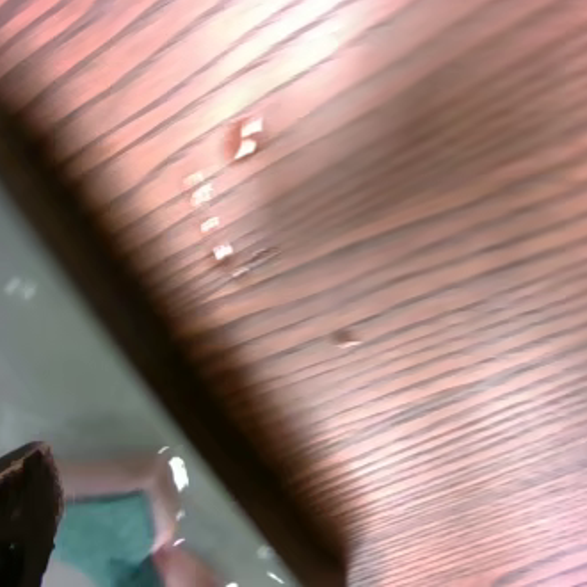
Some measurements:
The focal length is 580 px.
Operator: How much reach is still needed along the approach axis to get level with the sponge located at x=116, y=543?
Robot: The forward offset of the sponge located at x=116, y=543 from the gripper's fingertips along the gripper's pointing direction is 3.1 inches.
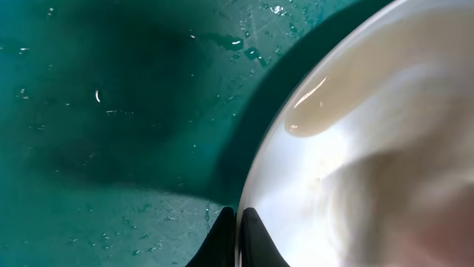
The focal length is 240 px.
Operator: How much reach is still needed along the approach axis to get level with the light-blue plate located at x=370, y=148?
Robot: The forward offset of the light-blue plate located at x=370, y=148 from the gripper's fingertips along the gripper's pointing direction is 0.9 inches.
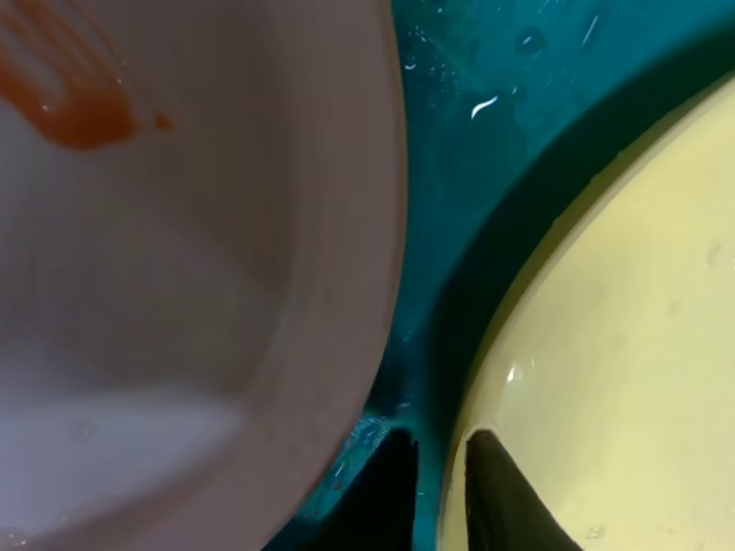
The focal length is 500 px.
Operator: How much reach is still needed along the approach axis to get level with the green plate located at x=715, y=308?
Robot: The forward offset of the green plate located at x=715, y=308 from the gripper's fingertips along the gripper's pointing direction is 0.7 inches.
